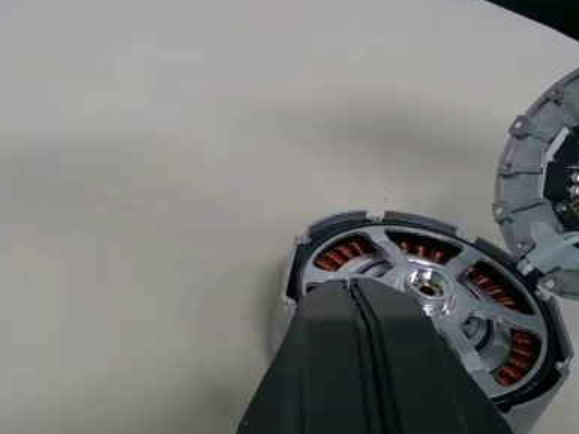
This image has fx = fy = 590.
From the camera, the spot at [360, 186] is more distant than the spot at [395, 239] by 79 mm.
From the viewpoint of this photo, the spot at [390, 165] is 304 mm away.
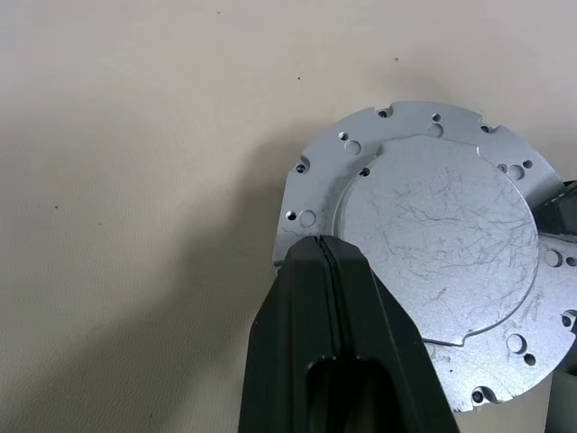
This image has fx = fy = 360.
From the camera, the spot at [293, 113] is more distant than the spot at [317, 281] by 87 mm.
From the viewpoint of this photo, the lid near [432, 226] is 100 mm away.
